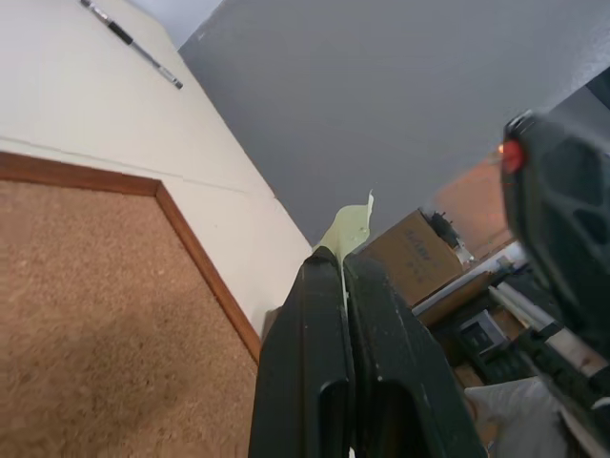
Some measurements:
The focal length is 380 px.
Relative to the camera, point (239, 324) sits at a depth of 10.4 in.
Measured point to point, point (175, 234) and point (196, 241) are 0.7 in apart.
As for point (196, 241) and point (580, 202), the farther away is point (196, 241).
From point (202, 185) to point (239, 324) it is 7.4 in.
Between point (597, 34) and point (6, 178), the nearer to the camera turns out to be point (6, 178).
When point (202, 185) and point (175, 234) are compared by camera distance, the farther is point (202, 185).
